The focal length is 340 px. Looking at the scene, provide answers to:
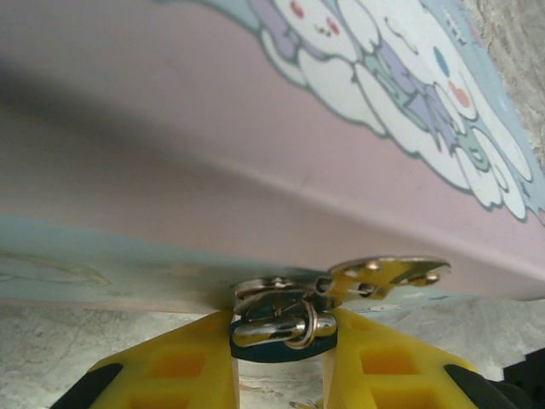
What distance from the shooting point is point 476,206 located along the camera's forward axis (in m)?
0.062

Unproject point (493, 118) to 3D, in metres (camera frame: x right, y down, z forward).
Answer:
(0.059, -0.023, 0.090)

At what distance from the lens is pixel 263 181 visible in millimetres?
37

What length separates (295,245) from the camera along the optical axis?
1.94 inches

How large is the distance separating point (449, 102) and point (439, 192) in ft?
0.097

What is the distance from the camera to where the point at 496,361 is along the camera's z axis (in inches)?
12.73

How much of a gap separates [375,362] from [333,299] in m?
0.015

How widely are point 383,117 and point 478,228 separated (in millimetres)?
27

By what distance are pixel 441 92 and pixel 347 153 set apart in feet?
0.140

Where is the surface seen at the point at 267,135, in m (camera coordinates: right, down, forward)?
(-0.001, -0.008, 0.039)

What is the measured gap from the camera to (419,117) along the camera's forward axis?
6.2 centimetres

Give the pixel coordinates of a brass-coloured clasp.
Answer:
(387, 274)

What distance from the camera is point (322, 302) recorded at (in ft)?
0.251

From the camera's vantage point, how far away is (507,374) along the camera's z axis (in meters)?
0.151

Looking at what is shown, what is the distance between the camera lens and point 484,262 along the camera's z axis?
0.198ft

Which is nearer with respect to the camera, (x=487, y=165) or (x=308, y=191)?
(x=308, y=191)

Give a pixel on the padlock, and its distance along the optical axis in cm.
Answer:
(281, 351), 7.6 cm

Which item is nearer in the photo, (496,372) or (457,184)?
(457,184)

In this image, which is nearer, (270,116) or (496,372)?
(270,116)
